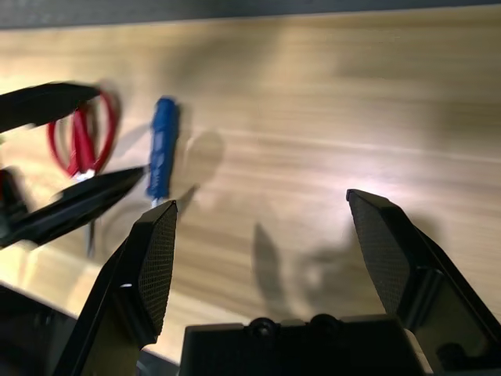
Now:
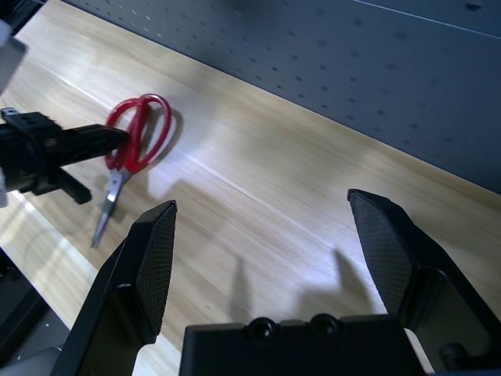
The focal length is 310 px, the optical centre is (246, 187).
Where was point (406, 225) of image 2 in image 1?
on the gripper
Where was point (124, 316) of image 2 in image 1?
on the gripper
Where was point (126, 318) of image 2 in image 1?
on the gripper
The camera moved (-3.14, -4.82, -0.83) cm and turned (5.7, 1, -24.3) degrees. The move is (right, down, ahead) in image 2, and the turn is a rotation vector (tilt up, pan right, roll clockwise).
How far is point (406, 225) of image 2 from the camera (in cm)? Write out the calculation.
In image 1: it moves with the camera, so can't triangulate
Depth ≈ 9.4 cm
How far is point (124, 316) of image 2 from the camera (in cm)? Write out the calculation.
In image 1: it moves with the camera, so can't triangulate
Depth ≈ 8.2 cm
